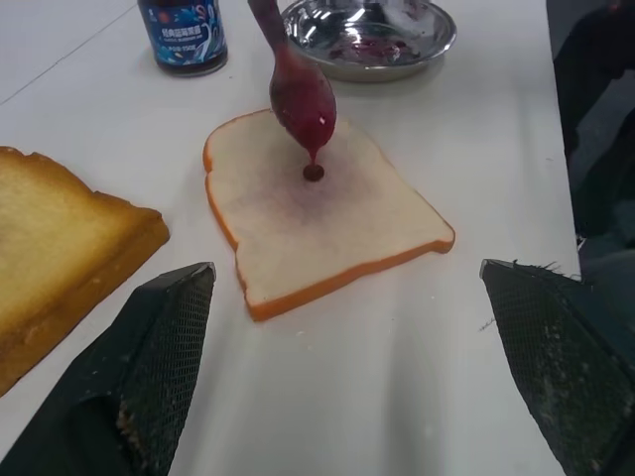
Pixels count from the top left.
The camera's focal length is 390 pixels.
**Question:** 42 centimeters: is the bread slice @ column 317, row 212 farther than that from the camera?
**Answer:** nope

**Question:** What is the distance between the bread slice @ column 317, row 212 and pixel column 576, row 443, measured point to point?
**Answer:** roughly 15.5 centimeters

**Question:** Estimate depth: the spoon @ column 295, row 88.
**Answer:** roughly 16.0 centimeters

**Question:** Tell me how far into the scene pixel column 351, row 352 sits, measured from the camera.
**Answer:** roughly 16.8 centimeters

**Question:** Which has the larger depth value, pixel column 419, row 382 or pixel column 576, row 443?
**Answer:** pixel column 419, row 382

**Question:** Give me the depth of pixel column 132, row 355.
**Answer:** roughly 6.2 centimeters

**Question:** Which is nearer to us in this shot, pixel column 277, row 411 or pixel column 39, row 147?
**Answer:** pixel column 277, row 411

